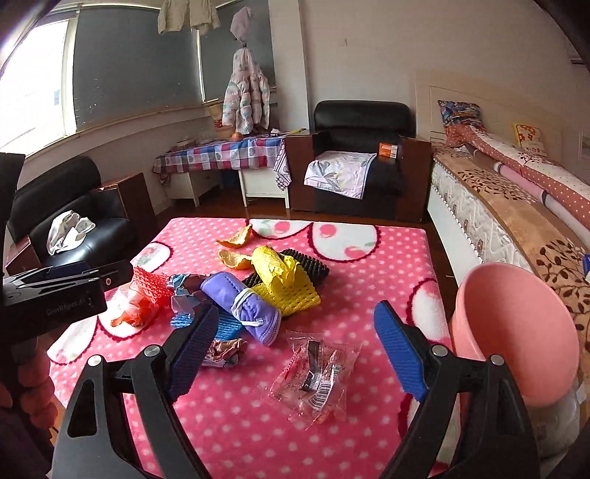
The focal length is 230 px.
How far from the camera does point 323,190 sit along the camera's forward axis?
1405mm

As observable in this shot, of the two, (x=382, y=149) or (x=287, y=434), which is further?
(x=382, y=149)

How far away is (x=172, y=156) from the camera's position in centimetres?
163.6

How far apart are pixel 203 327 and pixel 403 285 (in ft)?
0.81

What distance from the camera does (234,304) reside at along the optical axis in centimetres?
21.7

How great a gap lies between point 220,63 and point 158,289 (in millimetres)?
2586

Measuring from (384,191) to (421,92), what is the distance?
0.99 m

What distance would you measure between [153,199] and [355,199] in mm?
1735

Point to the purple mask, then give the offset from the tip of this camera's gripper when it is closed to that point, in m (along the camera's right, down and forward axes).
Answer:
[243, 306], offset (-0.053, 0.026, 0.086)

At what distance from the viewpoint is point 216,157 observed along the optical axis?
1534mm

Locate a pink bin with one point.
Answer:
[516,332]

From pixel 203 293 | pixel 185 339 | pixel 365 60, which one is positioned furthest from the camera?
pixel 365 60

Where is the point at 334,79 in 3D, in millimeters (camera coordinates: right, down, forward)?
(326, -1413, 1577)

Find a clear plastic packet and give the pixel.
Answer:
(313, 380)

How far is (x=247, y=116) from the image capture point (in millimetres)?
1538

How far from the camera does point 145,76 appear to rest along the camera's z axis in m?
1.27

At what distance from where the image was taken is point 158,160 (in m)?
1.69

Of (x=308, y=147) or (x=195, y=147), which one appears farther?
(x=195, y=147)

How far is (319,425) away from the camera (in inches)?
5.42

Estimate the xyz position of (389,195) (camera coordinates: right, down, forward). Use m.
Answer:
(0.565, -0.287, 1.281)
